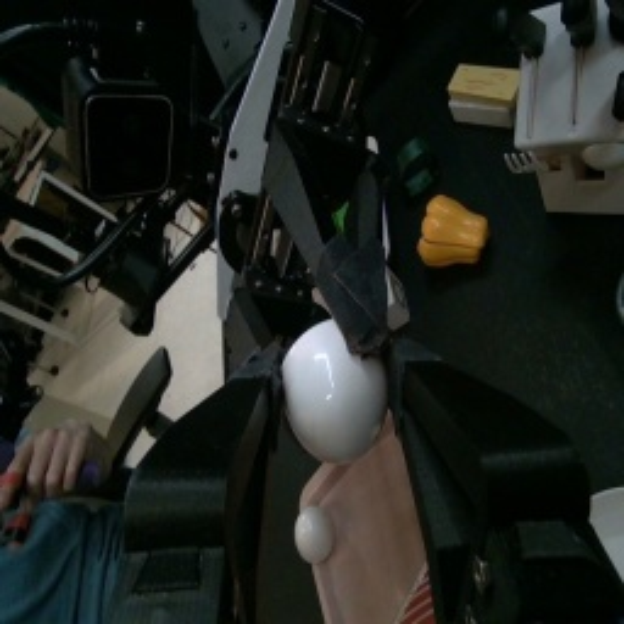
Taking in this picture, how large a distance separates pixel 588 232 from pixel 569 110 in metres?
0.11

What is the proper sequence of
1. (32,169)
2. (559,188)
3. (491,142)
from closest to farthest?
(559,188), (491,142), (32,169)

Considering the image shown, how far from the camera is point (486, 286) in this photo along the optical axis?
0.38 meters

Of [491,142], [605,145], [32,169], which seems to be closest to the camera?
[605,145]

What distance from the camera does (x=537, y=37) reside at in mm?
263

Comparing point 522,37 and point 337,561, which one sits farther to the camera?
point 337,561

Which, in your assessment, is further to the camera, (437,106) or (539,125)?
(437,106)

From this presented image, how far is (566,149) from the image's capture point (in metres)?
0.27

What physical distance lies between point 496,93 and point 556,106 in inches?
6.42

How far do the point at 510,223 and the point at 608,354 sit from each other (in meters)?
0.13

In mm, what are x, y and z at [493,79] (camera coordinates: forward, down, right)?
(417, -193, 200)

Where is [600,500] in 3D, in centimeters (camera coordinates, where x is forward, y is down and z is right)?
(26.2, 9.7, 20.0)

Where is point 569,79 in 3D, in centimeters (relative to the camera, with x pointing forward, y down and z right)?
(25.9, -12.0, 17.6)

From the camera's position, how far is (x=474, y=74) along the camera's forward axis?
433 millimetres

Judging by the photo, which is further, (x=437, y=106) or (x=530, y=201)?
(x=437, y=106)

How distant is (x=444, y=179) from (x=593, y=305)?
0.20m

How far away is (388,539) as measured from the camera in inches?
14.26

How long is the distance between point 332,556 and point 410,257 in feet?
0.86

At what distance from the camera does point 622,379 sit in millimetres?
284

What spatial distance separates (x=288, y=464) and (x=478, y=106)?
1.269ft

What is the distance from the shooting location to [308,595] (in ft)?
1.30

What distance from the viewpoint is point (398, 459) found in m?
0.38

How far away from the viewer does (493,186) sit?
412 millimetres
